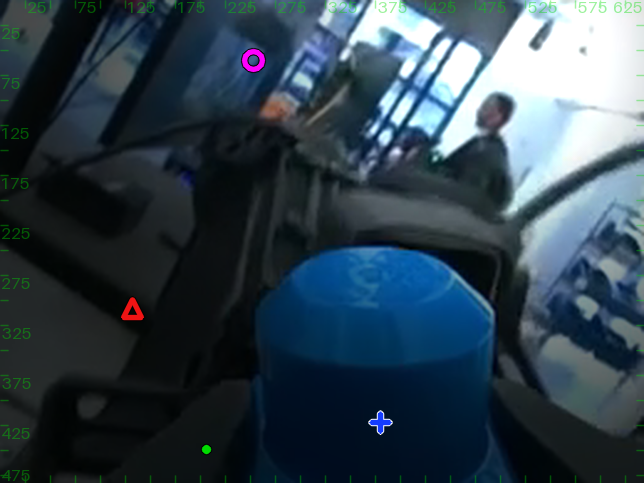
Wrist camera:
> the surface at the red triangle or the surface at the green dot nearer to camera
The surface at the green dot.
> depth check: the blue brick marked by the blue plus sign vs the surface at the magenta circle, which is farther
The surface at the magenta circle.
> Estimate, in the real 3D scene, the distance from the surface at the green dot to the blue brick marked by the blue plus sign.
18 millimetres.
